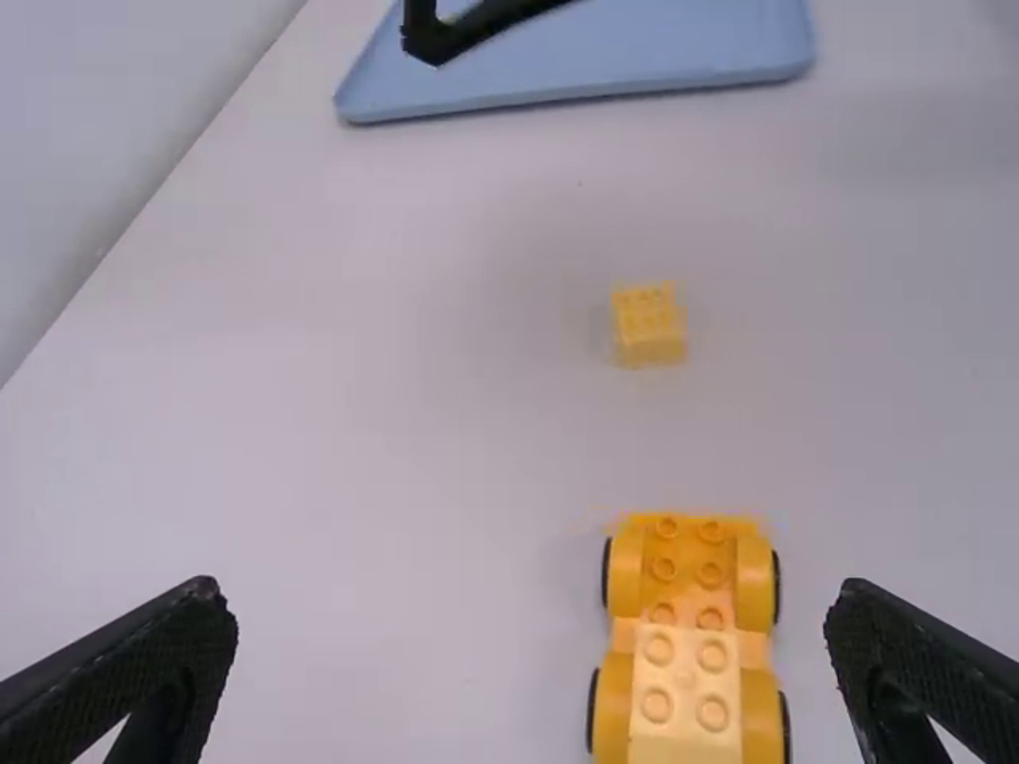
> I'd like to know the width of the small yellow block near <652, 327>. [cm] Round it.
Around 3 centimetres
